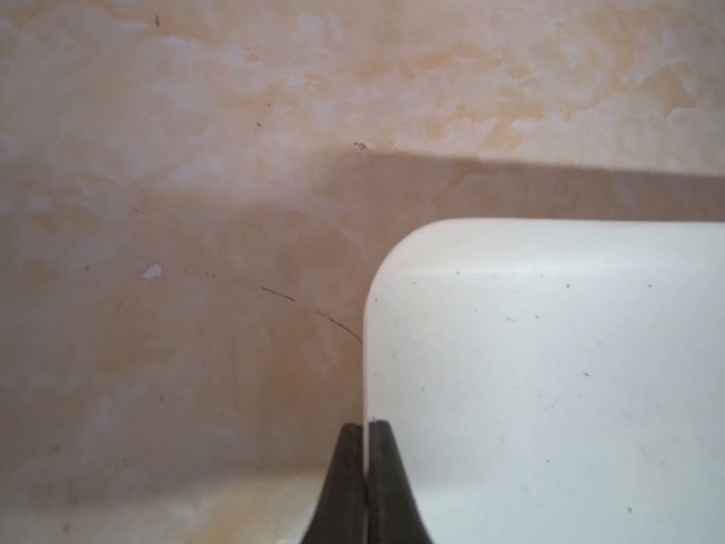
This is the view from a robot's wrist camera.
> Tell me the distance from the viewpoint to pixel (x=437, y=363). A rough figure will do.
Looks like 0.13 meters.
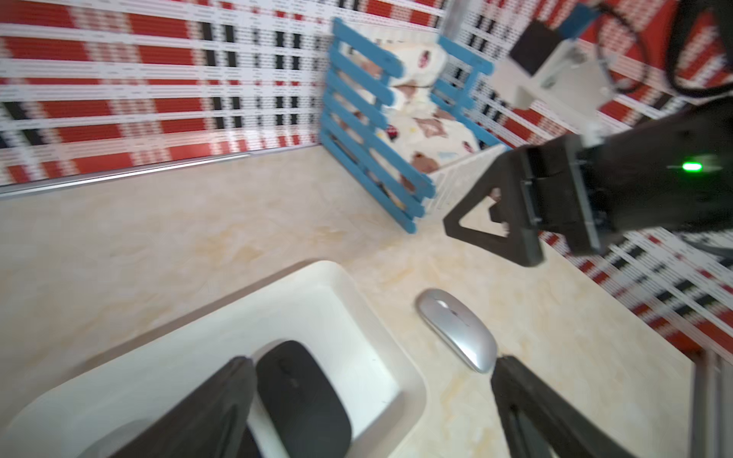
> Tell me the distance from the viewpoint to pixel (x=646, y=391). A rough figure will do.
Looks like 0.36 meters.
